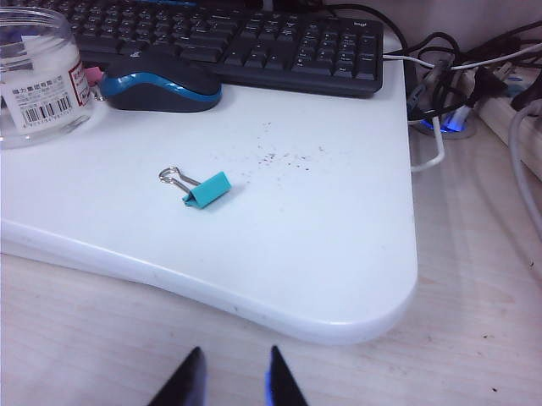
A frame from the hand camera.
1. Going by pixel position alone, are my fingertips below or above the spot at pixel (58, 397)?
above
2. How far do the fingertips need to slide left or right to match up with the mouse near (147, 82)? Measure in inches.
3.7 in to the left
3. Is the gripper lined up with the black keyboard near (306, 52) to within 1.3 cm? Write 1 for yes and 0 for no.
0
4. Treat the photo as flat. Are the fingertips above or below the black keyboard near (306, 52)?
below
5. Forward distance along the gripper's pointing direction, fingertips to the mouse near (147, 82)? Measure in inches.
approximately 9.4 in
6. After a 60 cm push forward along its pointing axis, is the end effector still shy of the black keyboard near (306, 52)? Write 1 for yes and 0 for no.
0
